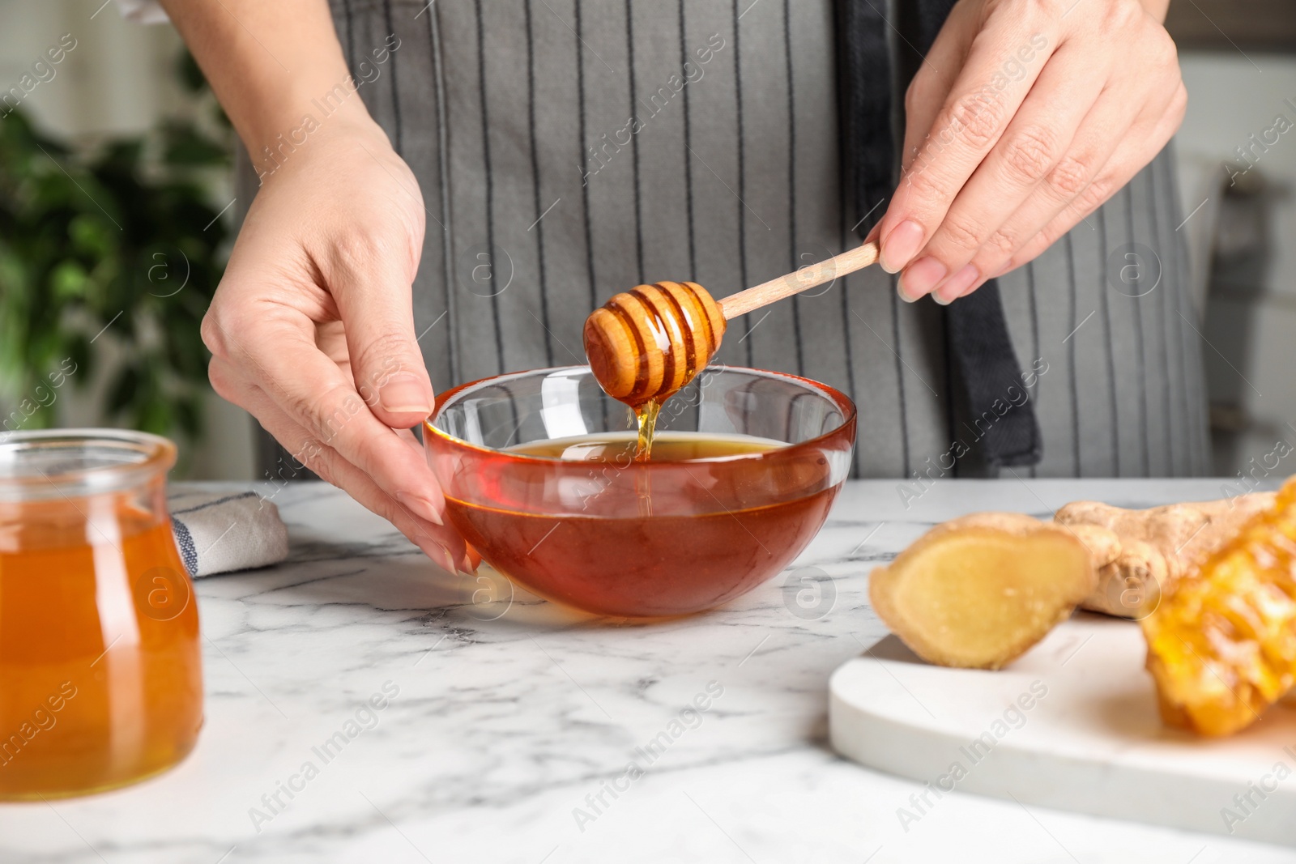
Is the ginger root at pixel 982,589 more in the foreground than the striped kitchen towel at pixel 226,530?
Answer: Yes
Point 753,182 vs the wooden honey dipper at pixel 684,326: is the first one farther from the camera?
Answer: Yes
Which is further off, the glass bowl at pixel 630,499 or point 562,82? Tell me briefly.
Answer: It would be point 562,82.
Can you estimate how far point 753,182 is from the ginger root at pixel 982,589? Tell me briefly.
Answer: It comes to 0.317 m.
